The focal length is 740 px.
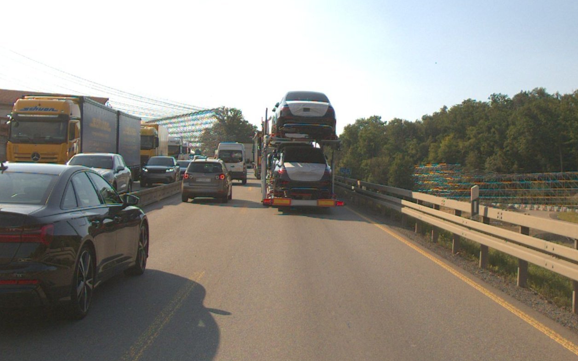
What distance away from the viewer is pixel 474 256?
1391 centimetres

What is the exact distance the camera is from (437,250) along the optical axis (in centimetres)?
1377

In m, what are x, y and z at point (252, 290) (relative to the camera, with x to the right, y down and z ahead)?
(-0.45, 1.27, 9.07)

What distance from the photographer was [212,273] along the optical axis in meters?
10.1

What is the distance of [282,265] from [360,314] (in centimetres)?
370

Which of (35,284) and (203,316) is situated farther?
(203,316)

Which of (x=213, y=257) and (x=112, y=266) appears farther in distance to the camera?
(x=213, y=257)

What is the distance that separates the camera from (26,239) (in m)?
5.83

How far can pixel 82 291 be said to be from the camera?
7.09m

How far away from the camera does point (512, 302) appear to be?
8280mm

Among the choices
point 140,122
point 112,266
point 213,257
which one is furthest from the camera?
point 140,122

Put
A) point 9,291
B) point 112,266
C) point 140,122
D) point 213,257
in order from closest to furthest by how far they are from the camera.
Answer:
point 9,291
point 112,266
point 213,257
point 140,122

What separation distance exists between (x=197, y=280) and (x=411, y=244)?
5.89m

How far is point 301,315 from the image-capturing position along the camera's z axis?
7425 millimetres

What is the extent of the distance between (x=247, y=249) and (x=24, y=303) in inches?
295

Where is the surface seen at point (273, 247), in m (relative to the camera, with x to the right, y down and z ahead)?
(-0.28, 1.17, 13.64)

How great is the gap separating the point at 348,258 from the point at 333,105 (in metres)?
11.1

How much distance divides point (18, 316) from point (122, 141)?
121 feet

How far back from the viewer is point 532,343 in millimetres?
6449

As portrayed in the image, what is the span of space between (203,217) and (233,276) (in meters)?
10.5

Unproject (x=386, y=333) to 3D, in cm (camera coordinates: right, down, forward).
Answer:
(88, 132, 672)

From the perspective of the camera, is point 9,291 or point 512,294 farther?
point 512,294

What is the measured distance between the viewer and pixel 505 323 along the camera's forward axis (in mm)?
7229
